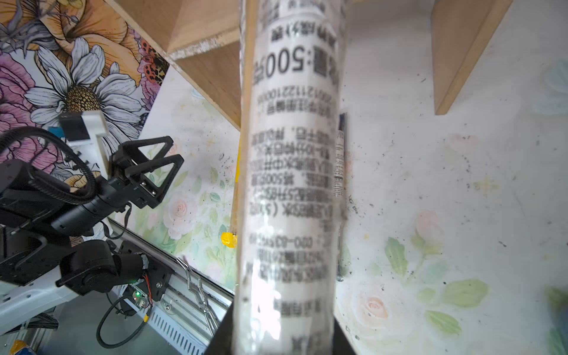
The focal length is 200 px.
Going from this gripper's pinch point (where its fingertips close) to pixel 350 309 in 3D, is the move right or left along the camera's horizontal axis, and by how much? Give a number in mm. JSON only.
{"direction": "right", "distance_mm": 111}

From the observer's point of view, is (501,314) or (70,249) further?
(70,249)

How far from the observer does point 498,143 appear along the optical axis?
11.27 inches

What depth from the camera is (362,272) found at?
31.1 cm

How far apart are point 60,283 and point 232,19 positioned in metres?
0.475

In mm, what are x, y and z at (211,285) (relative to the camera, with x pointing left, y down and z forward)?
(139, 189, 413)

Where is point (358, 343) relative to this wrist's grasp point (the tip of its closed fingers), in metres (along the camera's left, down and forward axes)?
(-0.118, 0.162, 0.197)

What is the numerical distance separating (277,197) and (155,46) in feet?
1.107

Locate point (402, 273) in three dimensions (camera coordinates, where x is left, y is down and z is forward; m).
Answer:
(-0.182, 0.117, 0.291)

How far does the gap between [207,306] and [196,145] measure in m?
0.363

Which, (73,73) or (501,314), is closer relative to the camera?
(501,314)

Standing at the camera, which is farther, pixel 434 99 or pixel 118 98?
pixel 118 98

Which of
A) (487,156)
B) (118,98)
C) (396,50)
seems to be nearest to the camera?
(487,156)

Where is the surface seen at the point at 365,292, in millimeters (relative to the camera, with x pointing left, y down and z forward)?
(-133, 149, 303)

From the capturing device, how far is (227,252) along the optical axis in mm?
414

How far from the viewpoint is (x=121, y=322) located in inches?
18.72

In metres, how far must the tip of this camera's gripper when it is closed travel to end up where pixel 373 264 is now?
0.267

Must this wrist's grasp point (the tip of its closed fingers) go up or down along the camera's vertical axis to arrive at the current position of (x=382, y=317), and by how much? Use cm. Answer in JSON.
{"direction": "down", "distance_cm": 12.6}

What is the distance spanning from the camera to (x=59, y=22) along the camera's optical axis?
500 millimetres

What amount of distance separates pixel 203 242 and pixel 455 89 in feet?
1.651

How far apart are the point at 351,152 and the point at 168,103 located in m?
0.584

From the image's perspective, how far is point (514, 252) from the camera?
0.253 m

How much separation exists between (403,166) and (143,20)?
0.420 meters

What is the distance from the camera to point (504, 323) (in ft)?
0.790

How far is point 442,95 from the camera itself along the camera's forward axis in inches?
11.54

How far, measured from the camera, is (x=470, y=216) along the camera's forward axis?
10.95 inches

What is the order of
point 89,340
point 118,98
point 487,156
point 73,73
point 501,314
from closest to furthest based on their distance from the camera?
point 501,314
point 487,156
point 89,340
point 73,73
point 118,98
